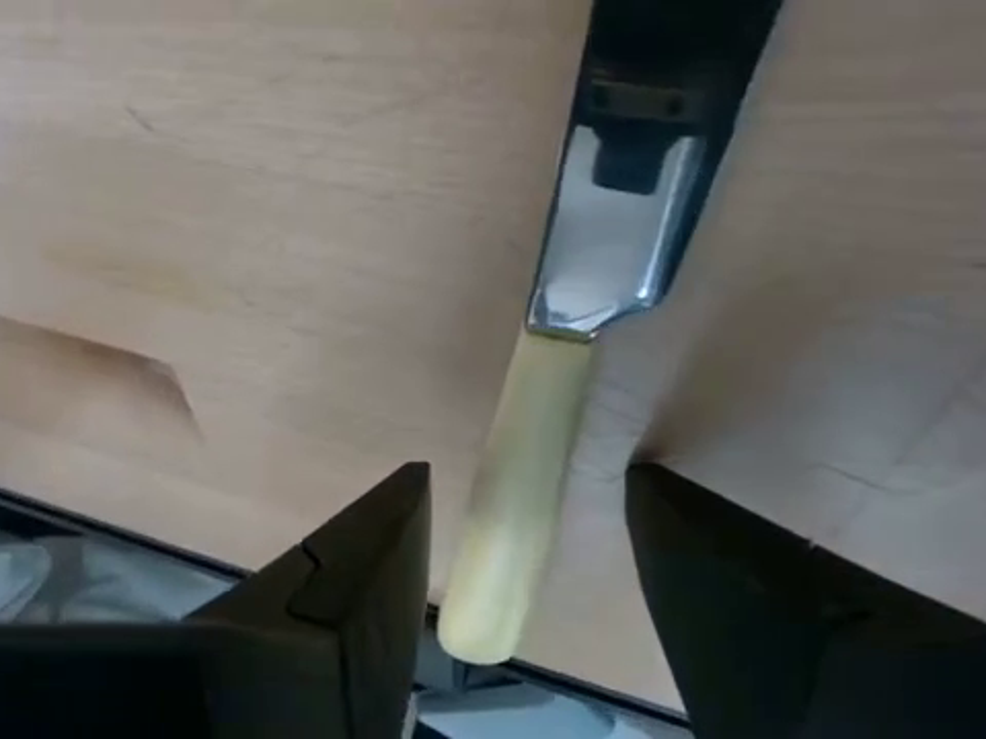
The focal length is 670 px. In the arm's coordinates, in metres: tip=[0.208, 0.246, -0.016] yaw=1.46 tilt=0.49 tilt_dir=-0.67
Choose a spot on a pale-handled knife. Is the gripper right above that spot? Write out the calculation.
Pale-handled knife: pixel (512, 493)
Where the gripper would land: (527, 484)
Error right in the image ≈ -0.002 m
Error up in the image ≈ 0.008 m
Image right, in the arm's axes = (cos(yaw), sin(yaw)) = (cos(1.46), sin(1.46)) = (0.111, 0.994)
Image up, in the arm's axes = (-sin(yaw), cos(yaw)) = (-0.994, 0.111)
Move = error right * image right + error up * image up = -0.002 * (0.111, 0.994) + 0.008 * (-0.994, 0.111) = (-0.008, -0.001) m
New position = tip + move = (0.208, 0.246) + (-0.008, -0.001) = (0.200, 0.245) m
Distance to move = sqrt((-0.008)^2 + (-0.001)^2) = 0.008 m
Lined up (within 0.02 m)? 0.008 < 0.02, so yes
